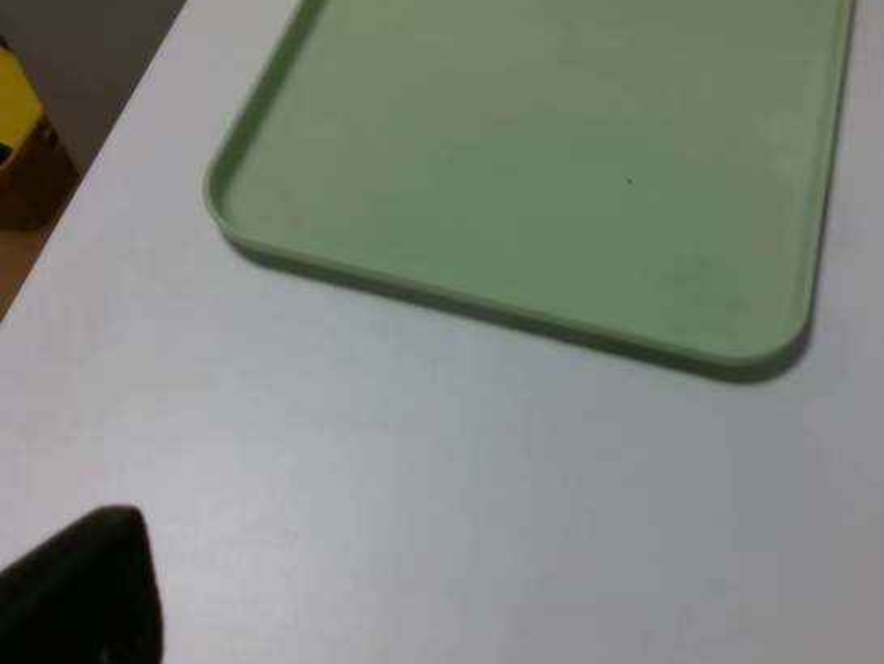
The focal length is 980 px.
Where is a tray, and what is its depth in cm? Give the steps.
Position in the image: (551, 109)
Opposite edges: (260, 80), (831, 160)
Apparent size = sqrt((831 - 260)^2 + (160 - 80)^2) = 577 px
Physical size: about 27.0 cm
Depth = focal length * physical size / apparent size = 980 * 27.0 / 577 = 45.9 cm
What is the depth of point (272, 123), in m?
0.467
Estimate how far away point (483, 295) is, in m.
0.416
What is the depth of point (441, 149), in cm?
45.9
